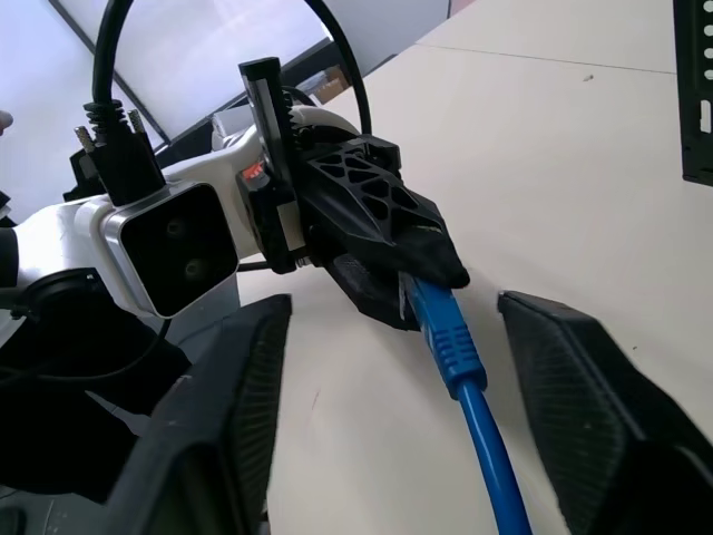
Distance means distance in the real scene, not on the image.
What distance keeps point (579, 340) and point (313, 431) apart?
208 millimetres

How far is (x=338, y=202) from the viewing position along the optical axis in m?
0.15

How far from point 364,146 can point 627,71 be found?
297 mm

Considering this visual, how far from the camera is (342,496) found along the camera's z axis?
0.21 metres

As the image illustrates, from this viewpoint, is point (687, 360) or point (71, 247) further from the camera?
point (71, 247)

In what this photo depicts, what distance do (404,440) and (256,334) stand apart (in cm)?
16.8

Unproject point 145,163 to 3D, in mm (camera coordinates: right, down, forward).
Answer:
(-74, -38, 157)

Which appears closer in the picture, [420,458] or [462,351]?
[462,351]

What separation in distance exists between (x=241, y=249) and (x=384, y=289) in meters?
0.09

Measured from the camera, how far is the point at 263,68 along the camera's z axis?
0.14 m

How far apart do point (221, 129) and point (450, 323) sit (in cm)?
18.2

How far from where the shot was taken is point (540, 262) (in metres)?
0.26

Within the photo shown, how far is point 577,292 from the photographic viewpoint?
231 millimetres

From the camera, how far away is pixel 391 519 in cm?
19.4

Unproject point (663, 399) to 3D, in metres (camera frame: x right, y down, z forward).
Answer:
(0.044, 0.019, 0.061)

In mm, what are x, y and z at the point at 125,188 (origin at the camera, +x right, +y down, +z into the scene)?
(-80, -28, 155)

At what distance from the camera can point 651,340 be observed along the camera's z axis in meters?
0.20

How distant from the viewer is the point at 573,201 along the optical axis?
28.0 centimetres

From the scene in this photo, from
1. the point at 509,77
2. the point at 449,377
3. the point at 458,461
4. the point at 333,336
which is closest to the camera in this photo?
the point at 449,377

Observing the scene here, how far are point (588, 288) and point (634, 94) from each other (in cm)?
19.1

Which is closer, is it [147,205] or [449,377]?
[449,377]

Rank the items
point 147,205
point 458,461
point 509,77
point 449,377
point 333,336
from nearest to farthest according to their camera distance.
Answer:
point 449,377
point 147,205
point 458,461
point 333,336
point 509,77

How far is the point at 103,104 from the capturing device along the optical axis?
0.476 ft
